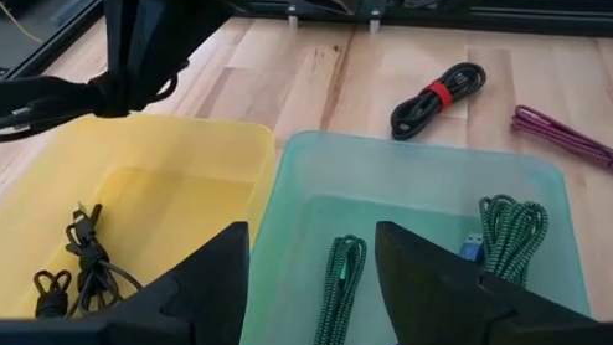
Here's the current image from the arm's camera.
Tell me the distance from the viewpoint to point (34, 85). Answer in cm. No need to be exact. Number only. 16
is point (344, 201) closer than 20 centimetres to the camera no
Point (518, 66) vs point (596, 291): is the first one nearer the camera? no
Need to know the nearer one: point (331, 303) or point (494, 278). point (494, 278)
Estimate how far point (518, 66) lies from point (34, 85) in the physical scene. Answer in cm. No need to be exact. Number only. 47
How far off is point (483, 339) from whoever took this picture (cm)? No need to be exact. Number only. 6
